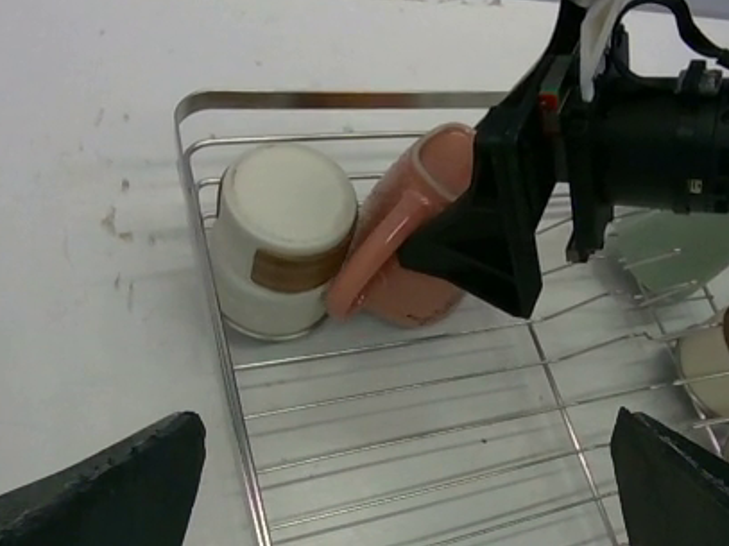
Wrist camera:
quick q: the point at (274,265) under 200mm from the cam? no
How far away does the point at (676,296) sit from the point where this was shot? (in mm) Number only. 504
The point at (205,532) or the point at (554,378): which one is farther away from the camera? point at (554,378)
